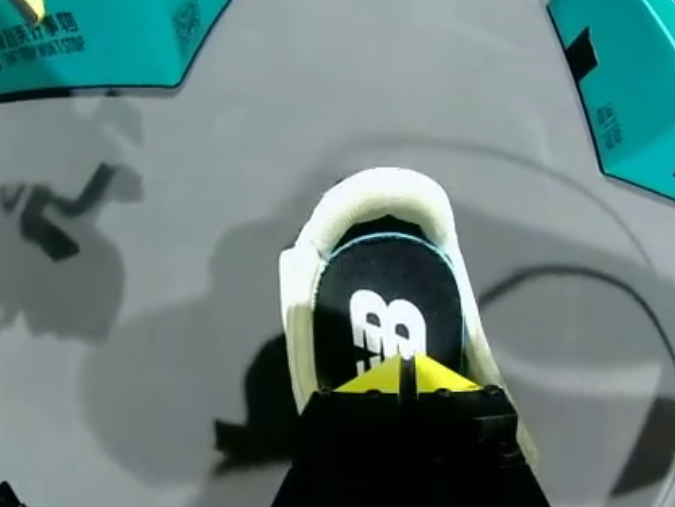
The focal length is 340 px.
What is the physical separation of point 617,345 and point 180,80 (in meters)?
0.43

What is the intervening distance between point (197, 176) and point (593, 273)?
1.048 ft

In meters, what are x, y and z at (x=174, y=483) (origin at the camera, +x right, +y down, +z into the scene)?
(-0.115, 0.147, 0.169)

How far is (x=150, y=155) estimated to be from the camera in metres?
0.22

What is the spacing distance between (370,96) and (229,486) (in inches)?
11.63

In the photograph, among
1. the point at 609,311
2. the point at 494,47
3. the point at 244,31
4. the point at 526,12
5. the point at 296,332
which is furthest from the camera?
the point at 526,12

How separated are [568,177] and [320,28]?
10.52 inches

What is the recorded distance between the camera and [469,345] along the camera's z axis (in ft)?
0.41

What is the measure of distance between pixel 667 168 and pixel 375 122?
0.30 m

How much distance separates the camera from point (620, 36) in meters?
0.20

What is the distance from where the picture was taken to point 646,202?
26.0 centimetres

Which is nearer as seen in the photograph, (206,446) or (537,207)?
(206,446)

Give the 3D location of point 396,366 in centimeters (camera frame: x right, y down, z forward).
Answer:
(1.7, 3.4, 10.0)

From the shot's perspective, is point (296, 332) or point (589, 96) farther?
point (589, 96)

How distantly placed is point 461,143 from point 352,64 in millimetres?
114

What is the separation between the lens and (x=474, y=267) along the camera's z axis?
8.78 inches

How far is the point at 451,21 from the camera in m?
0.29

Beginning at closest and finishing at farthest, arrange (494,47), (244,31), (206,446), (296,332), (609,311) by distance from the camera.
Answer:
1. (296,332)
2. (206,446)
3. (609,311)
4. (244,31)
5. (494,47)

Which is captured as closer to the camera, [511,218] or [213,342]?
[213,342]

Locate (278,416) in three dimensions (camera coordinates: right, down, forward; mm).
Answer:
(-39, 97, 189)

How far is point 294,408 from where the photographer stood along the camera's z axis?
0.19 m

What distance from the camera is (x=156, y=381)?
0.611ft

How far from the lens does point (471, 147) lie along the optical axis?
248 millimetres
